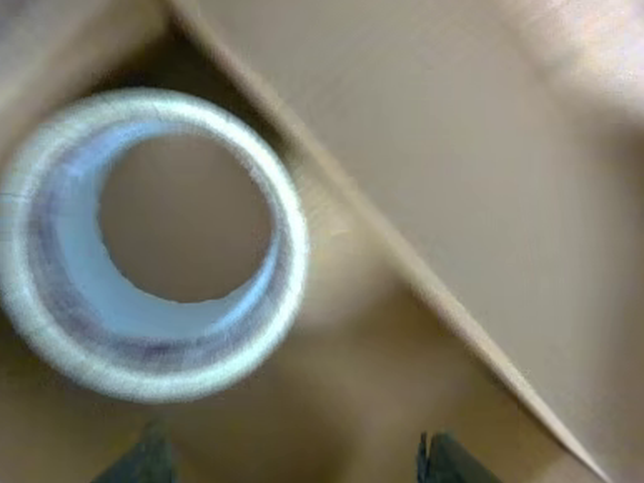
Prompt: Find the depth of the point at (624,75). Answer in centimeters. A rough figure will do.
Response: Somewhere near 22 centimeters.

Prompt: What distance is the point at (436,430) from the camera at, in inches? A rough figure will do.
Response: Looks like 9 inches.

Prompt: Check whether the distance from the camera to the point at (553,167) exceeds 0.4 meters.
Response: no

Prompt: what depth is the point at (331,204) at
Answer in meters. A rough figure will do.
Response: Close to 0.23 meters.

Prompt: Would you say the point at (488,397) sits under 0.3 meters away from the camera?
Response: yes

